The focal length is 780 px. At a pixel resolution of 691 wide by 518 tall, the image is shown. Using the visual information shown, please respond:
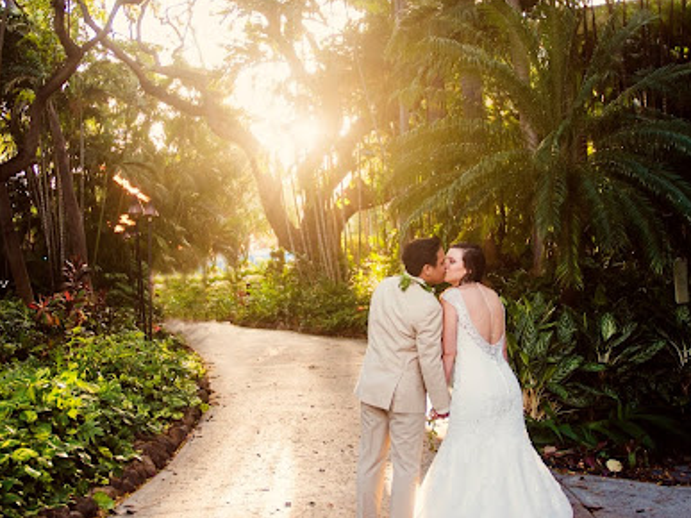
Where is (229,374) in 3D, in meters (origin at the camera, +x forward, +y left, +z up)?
(12.04, 1.81, -1.78)

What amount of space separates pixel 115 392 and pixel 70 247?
16070 millimetres

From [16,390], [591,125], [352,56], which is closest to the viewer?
[16,390]

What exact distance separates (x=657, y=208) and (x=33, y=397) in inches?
258

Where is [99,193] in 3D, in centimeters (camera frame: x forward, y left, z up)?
(2637, 855, 226)

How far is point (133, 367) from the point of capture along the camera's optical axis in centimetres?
909

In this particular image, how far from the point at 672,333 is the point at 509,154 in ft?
8.36

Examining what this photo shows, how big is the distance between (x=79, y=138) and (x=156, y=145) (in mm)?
6509

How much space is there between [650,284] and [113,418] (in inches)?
222

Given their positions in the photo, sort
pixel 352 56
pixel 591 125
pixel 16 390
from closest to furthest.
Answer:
1. pixel 16 390
2. pixel 591 125
3. pixel 352 56

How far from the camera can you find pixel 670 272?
27.6ft

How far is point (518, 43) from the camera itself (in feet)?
30.9

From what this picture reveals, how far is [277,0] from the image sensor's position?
17.6m

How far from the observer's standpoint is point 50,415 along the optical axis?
6091 millimetres

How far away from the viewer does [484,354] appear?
15.5ft

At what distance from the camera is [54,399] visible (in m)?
6.14

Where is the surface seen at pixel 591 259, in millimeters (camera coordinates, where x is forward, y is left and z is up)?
(9632, -2939, -2)

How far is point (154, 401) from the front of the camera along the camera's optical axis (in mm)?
8419

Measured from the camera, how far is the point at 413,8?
13.7m

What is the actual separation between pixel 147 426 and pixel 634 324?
4.56 m

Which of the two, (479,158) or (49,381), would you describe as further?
(479,158)

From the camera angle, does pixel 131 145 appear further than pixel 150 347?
Yes

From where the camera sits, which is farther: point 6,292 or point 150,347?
point 6,292
